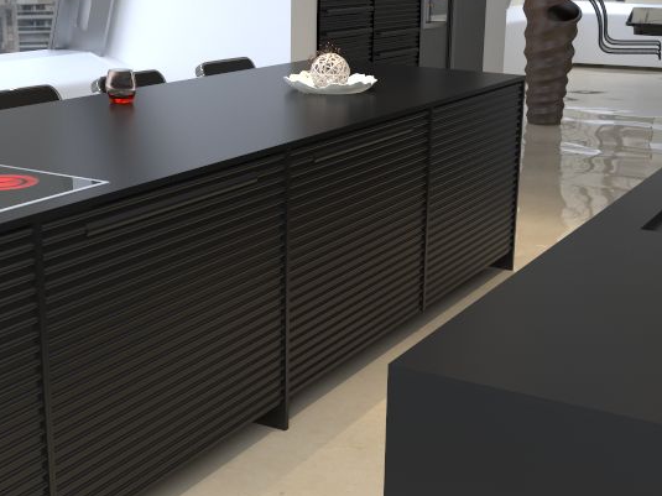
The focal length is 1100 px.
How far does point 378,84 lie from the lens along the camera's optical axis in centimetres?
419

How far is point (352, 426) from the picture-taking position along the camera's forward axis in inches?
128

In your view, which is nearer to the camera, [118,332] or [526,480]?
[526,480]

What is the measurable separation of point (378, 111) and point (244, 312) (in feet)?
3.07

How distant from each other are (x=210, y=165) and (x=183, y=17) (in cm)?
347

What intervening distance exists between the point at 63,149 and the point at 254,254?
0.56 m

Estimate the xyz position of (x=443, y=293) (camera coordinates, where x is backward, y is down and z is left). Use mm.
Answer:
(-4169, 174, -430)

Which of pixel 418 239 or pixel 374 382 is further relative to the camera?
pixel 418 239

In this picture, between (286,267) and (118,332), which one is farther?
(286,267)

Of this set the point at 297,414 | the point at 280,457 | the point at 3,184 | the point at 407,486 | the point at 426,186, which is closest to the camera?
the point at 407,486

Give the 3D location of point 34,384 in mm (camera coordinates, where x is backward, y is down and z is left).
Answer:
(-2274, 279, 609)

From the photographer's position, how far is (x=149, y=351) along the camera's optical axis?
2.59 m

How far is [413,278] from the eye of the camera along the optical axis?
3.89 meters

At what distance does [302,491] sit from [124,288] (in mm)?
773

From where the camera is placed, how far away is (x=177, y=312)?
266cm

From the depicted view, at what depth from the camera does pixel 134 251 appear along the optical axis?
2488mm

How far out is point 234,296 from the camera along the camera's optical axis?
2879 millimetres

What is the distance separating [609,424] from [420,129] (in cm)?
252

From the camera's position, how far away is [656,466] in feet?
4.26

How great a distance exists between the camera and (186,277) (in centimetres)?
269

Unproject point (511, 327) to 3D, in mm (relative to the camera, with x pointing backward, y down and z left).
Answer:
(-1596, 116, -264)

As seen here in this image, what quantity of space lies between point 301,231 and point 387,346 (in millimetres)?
891

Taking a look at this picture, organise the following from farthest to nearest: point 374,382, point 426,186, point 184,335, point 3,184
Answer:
point 426,186, point 374,382, point 184,335, point 3,184
